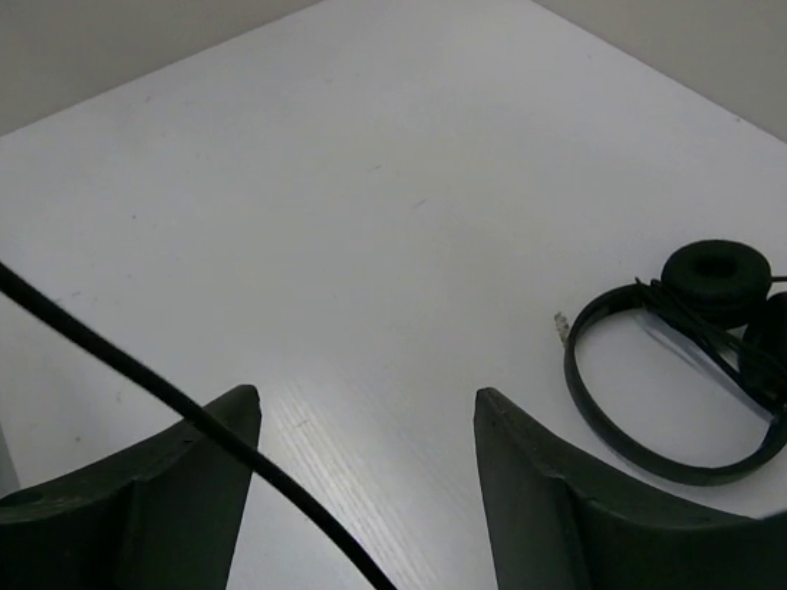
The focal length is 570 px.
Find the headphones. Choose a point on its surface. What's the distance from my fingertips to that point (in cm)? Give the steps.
Where the fingertips would meet: pixel (363, 400), depth ≈ 14.9 cm
Headphones: pixel (713, 287), depth ≈ 37.8 cm
Forward = object depth - fingertip depth = 37.8 - 14.9 = 22.9 cm
Right of the fingertips ≈ 22.7 cm
Down from the fingertips ≈ -4.6 cm
Distance = sqrt(forward^2 + right^2 + down^2) = sqrt(22.9^2 + 22.7^2 + (-4.6)^2) = 32.6 cm
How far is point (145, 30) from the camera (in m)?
0.619
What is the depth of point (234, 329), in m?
0.444
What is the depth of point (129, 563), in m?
0.076
